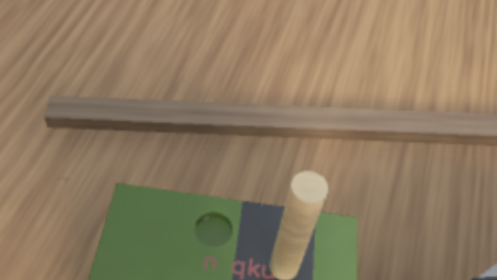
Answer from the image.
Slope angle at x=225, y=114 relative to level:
0°
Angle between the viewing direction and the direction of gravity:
37°
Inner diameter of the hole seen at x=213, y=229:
12 mm
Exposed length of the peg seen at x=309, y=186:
47 mm
